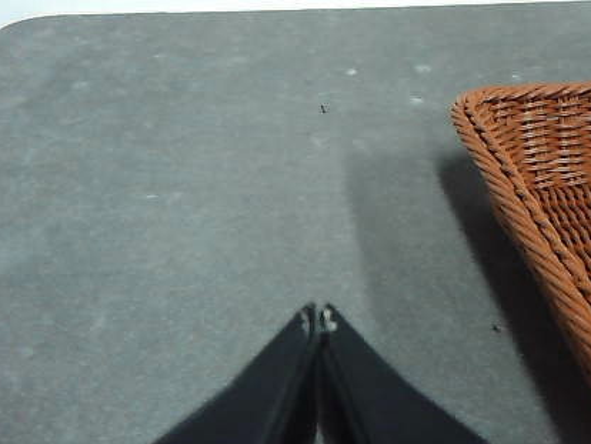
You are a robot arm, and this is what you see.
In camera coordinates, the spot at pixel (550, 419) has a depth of 25.8 cm.
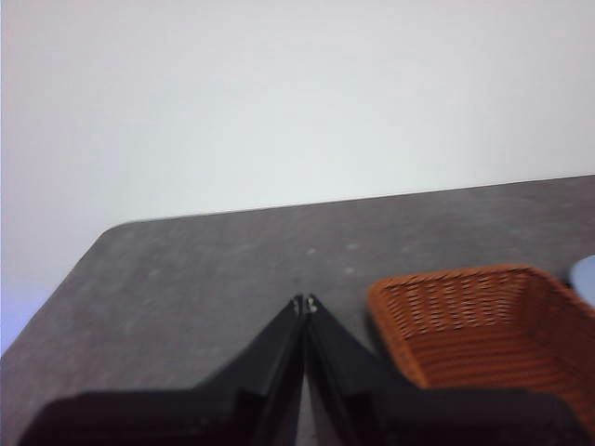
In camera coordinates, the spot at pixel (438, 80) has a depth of 74.9 cm.
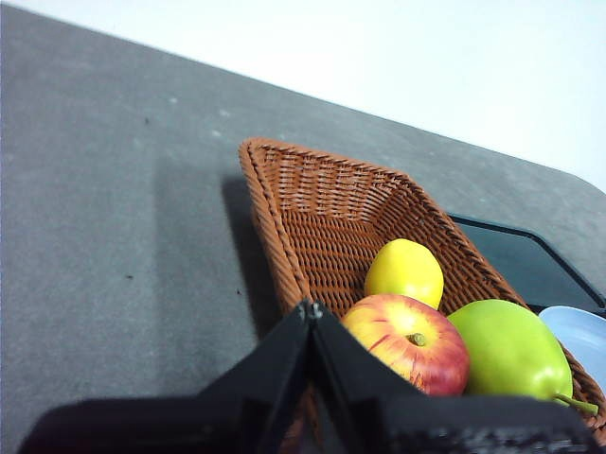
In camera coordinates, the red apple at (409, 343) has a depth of 21.5 cm.
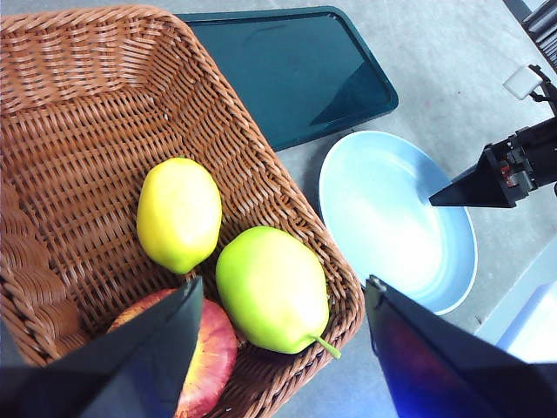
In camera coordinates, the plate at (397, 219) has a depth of 42.7 cm.
